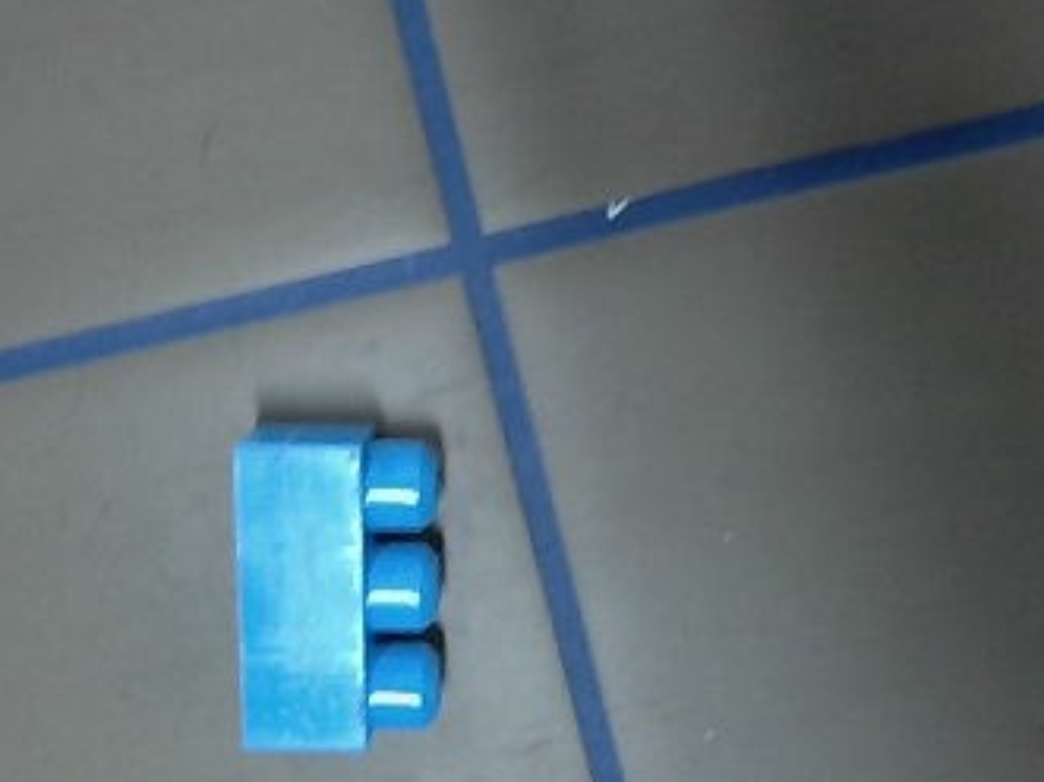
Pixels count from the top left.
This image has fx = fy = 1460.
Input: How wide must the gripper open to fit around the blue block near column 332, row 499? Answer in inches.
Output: about 2.3 in
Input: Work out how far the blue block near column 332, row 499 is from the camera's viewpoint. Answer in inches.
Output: about 16.7 in
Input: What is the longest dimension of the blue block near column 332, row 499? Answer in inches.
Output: about 3.8 in
